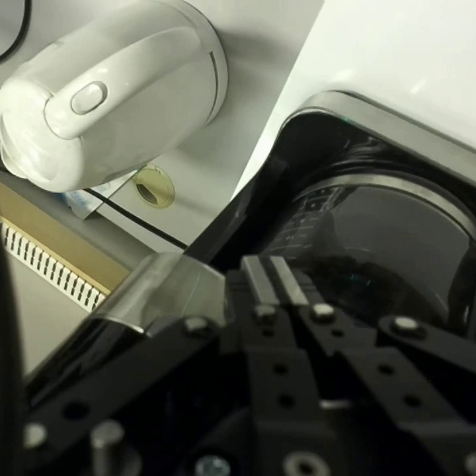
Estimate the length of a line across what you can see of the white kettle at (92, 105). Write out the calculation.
Real size ~ 26.4 cm
Edges: (1, 154), (218, 40)
Apparent size = sqrt((218 - 1)**2 + (154 - 40)**2) = 245 px
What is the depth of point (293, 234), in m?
0.302
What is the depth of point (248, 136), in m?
0.597
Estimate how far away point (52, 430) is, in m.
0.085
